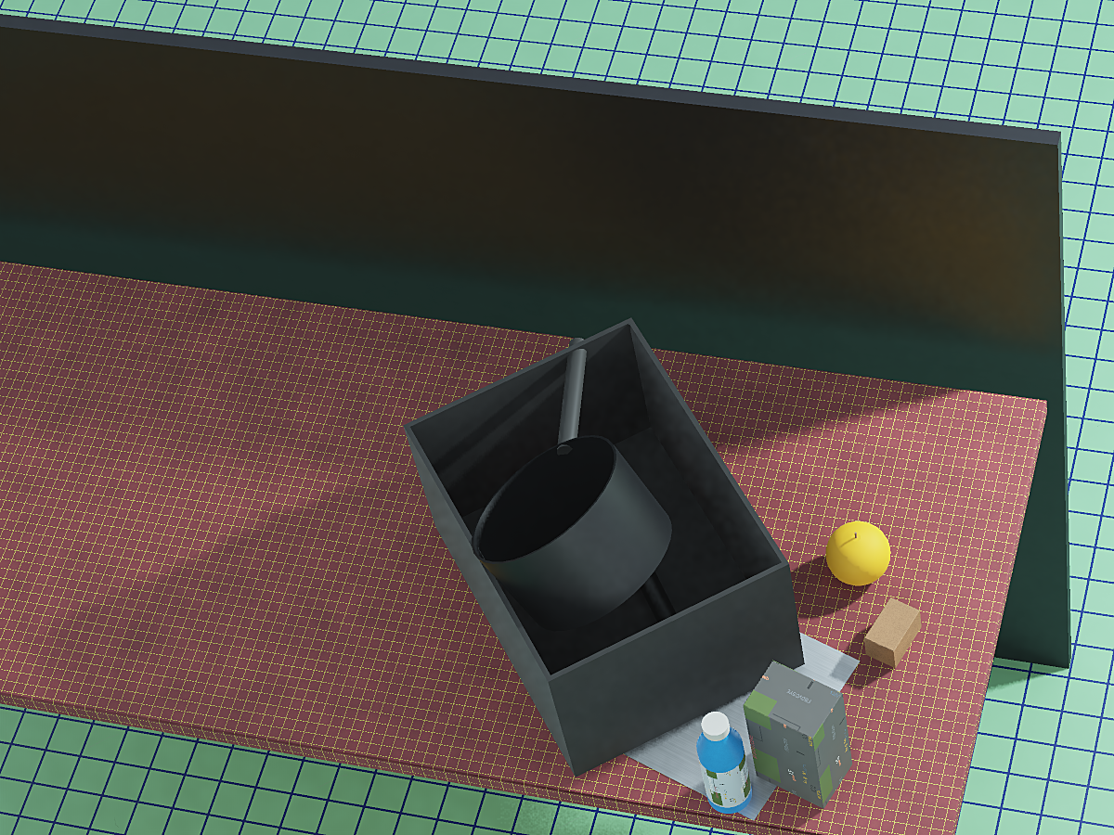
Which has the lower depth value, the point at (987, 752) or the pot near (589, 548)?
The pot near (589, 548).
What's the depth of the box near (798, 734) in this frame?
3.45 m.
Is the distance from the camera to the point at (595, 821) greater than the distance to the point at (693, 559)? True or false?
True.
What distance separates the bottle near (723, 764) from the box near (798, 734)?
0.10 m.
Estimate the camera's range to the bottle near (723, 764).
3.49 m.
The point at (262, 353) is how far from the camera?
4.06 m.
